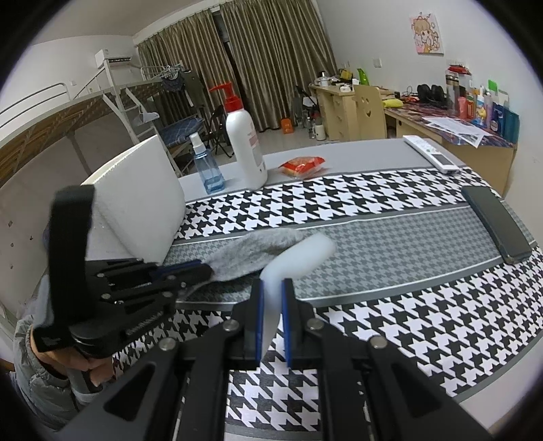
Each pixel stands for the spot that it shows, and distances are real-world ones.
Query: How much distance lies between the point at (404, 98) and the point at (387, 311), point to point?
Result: 125.9 centimeters
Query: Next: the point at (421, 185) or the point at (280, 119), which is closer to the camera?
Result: The point at (421, 185)
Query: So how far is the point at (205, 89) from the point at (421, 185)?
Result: 388.8 centimeters
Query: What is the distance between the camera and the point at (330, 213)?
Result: 27.9 centimeters
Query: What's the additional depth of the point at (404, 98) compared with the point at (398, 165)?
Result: 50.0 centimeters
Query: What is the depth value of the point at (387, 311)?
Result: 16.0 centimeters
